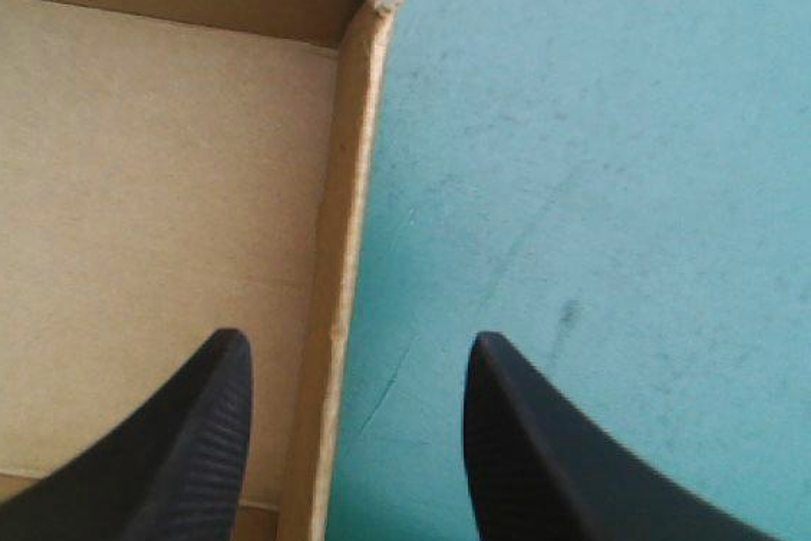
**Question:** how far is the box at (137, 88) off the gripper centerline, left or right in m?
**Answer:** left: 0.082 metres

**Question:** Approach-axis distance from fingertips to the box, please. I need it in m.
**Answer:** approx. 0.161 metres

